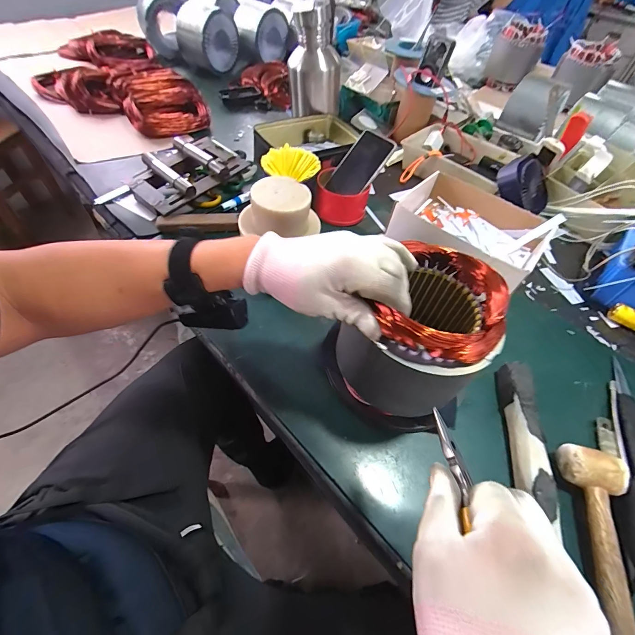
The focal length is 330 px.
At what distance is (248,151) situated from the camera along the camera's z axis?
74.6 cm

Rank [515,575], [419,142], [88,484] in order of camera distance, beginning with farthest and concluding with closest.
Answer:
1. [419,142]
2. [88,484]
3. [515,575]

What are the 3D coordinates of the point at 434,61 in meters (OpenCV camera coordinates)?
(0.270, -0.594, 0.762)

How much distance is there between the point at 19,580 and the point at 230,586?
241 millimetres

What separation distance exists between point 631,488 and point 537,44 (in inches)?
54.60

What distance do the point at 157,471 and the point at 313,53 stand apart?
88.4 cm

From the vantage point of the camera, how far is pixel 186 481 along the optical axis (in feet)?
1.509

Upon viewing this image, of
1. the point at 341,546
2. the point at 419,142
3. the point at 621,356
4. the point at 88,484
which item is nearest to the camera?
the point at 88,484

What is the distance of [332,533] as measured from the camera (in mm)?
970

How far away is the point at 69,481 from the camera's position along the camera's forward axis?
16.71 inches

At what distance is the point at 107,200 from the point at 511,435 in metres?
0.772

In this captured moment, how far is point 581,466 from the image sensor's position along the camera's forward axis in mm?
365

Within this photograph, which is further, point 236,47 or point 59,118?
point 236,47

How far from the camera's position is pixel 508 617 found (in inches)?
6.07

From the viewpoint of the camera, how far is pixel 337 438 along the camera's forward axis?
1.312 feet

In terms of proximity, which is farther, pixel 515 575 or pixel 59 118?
pixel 59 118

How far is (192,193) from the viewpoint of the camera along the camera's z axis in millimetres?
593

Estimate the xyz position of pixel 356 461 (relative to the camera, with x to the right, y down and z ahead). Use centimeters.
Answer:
(4.5, 16.8, 38.3)

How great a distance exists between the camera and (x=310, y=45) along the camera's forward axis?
727 millimetres

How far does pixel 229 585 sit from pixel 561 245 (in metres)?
0.839

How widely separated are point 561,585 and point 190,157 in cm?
75.4

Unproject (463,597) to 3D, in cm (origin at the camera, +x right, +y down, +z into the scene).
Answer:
(7.3, 14.1, 16.5)

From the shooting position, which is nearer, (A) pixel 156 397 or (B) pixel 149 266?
(B) pixel 149 266
